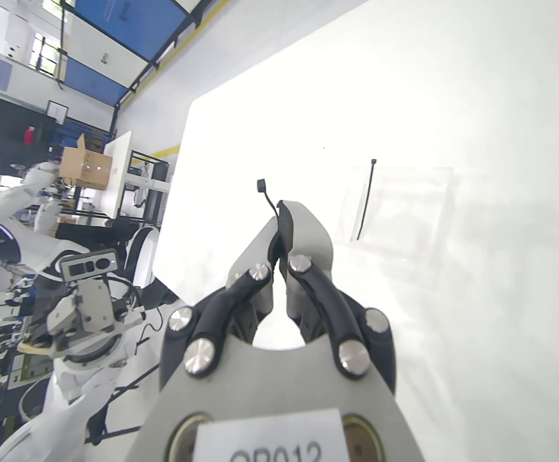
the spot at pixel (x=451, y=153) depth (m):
0.191
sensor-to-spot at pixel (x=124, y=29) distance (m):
2.283
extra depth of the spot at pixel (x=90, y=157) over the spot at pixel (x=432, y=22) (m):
1.271
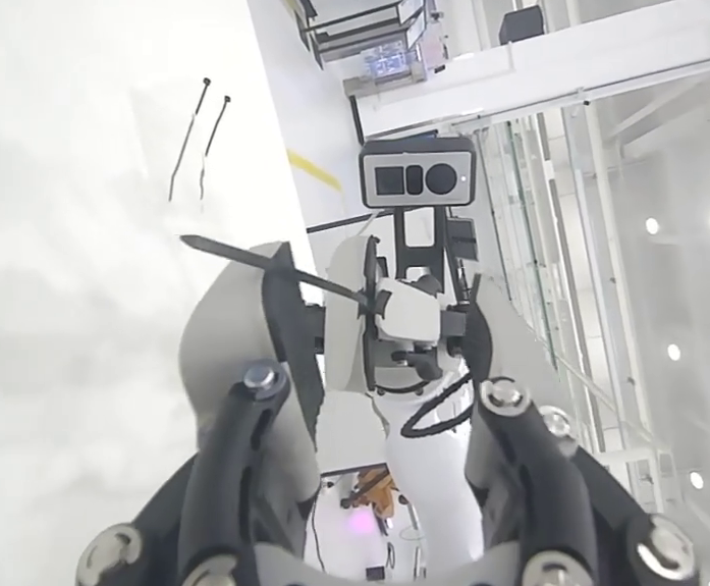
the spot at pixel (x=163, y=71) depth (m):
0.373
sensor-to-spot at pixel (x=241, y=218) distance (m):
0.471
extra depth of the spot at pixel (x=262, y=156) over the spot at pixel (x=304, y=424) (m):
0.460
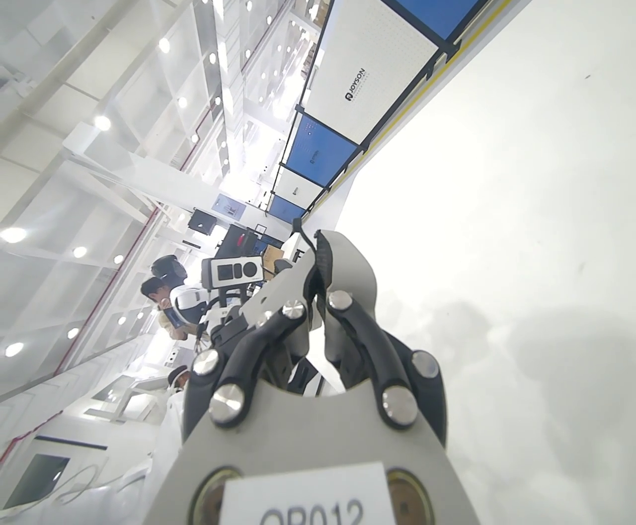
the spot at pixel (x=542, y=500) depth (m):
0.117
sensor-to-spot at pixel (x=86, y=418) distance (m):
3.868
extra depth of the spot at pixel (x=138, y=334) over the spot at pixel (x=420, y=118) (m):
4.566
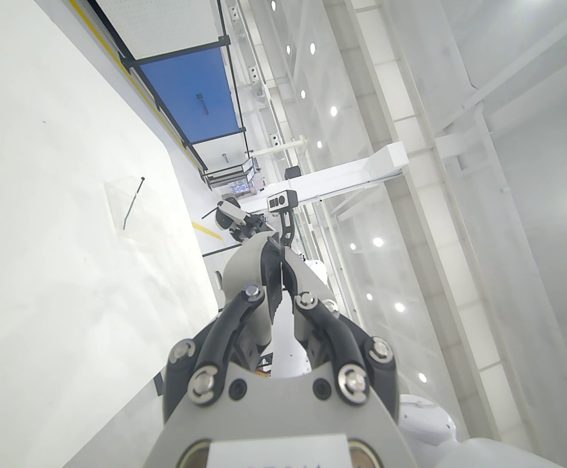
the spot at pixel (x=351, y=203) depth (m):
4.060
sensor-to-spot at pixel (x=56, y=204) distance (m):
0.228
